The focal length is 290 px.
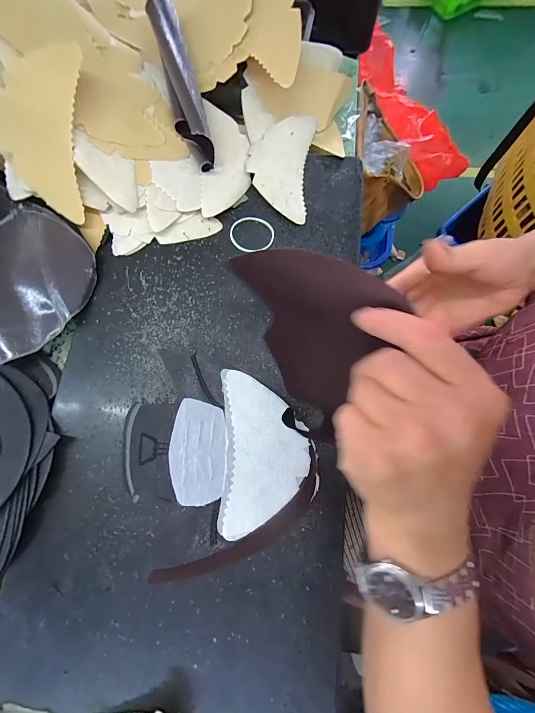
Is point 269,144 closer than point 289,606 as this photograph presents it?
No

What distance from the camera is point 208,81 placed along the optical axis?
343 mm

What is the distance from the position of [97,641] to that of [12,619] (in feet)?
0.27

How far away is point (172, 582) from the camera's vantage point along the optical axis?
0.24m

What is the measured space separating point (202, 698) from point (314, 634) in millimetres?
105

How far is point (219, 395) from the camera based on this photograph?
286 millimetres

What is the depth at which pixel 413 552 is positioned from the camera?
14.7 centimetres

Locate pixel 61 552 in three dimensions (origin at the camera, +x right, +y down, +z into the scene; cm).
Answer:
(-19.2, 18.2, 24.8)

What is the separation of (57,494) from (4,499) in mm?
41

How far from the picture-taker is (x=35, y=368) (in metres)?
0.31

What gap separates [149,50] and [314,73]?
0.19 m

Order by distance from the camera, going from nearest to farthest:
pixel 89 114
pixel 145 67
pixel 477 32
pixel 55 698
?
pixel 55 698 < pixel 89 114 < pixel 145 67 < pixel 477 32

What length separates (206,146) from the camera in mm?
325

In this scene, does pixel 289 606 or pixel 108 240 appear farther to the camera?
pixel 108 240

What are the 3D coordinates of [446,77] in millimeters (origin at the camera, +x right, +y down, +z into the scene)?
(817, -1286, 1491)

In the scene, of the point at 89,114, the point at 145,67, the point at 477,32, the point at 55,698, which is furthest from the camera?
the point at 477,32

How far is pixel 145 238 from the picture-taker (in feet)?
1.10

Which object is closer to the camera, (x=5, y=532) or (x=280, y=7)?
(x=5, y=532)

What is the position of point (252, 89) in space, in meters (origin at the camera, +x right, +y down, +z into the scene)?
(-0.021, -0.311, 0.360)

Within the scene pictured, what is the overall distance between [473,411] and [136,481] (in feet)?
0.89

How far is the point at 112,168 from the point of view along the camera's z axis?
310 mm

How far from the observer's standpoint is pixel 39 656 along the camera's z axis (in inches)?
8.80

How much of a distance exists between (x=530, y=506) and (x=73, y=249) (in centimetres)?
45.0
